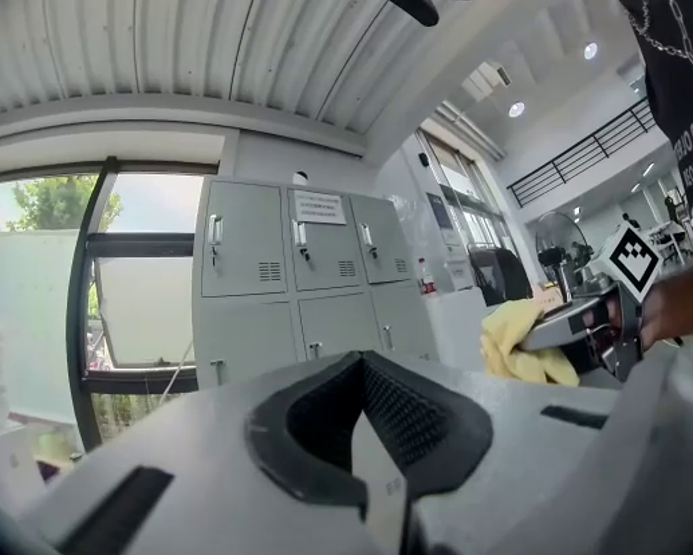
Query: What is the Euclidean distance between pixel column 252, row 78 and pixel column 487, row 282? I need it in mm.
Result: 2903
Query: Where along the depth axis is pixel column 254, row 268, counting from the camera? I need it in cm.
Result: 62.6
